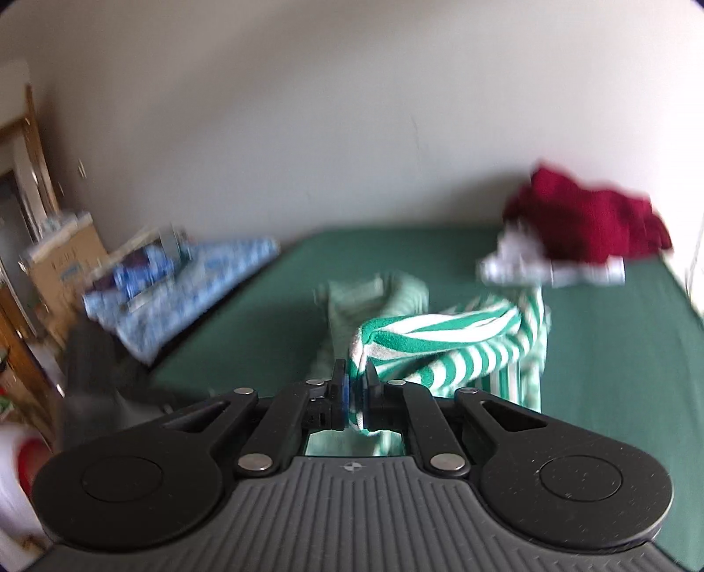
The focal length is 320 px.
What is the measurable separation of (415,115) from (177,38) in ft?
2.46

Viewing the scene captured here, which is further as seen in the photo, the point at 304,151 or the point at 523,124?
the point at 304,151

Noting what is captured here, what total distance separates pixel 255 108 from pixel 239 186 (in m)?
0.24

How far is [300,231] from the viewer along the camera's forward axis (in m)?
0.87

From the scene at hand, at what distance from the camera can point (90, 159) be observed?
43.23 inches

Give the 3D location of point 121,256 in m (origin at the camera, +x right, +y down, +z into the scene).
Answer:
(-0.800, -0.115, 0.934)

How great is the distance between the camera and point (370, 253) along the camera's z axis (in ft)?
2.04

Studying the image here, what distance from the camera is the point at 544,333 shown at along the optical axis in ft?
1.05

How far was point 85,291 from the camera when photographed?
80.3 centimetres

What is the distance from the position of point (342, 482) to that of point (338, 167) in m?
0.75

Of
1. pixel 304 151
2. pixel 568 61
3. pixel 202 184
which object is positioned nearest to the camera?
pixel 568 61

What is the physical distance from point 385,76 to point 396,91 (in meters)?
0.04

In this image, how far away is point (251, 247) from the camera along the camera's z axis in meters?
0.82

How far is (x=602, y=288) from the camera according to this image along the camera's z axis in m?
0.38

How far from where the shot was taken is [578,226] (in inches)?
15.60

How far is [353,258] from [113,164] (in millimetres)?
1192

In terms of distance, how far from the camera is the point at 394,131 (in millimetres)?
633

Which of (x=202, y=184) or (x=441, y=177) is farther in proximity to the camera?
(x=202, y=184)

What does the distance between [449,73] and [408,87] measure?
0.293 feet

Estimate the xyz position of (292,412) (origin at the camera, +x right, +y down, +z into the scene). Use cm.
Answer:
(-1.5, 3.1, 7.7)

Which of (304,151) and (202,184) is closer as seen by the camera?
(304,151)

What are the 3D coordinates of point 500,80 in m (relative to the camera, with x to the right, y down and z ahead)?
(0.283, -0.398, 0.487)

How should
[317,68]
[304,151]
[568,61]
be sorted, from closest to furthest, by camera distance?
[568,61], [317,68], [304,151]
